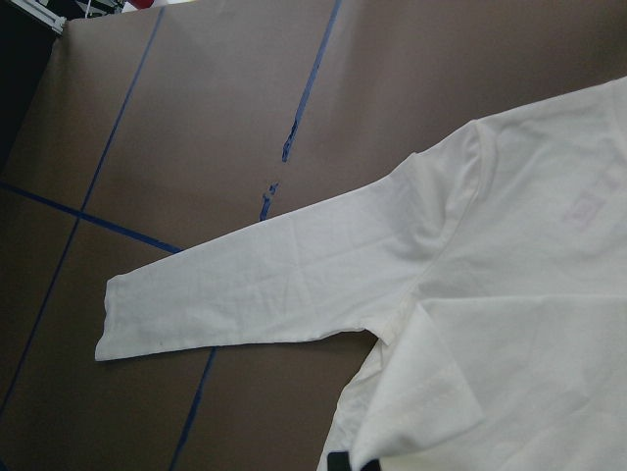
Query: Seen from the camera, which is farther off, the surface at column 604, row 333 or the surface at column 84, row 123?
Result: surface at column 84, row 123
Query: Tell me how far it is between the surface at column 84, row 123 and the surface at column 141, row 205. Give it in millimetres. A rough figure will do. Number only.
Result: 297
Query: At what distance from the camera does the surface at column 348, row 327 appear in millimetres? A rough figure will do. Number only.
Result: 424
